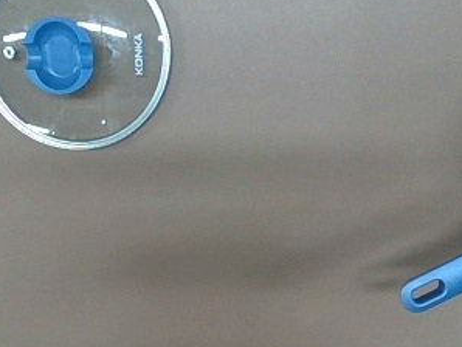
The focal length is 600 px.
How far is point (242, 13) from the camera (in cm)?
52.1
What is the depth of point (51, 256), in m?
0.579
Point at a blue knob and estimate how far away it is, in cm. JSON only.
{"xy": [59, 45], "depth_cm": 48.5}
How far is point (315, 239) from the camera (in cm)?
57.3
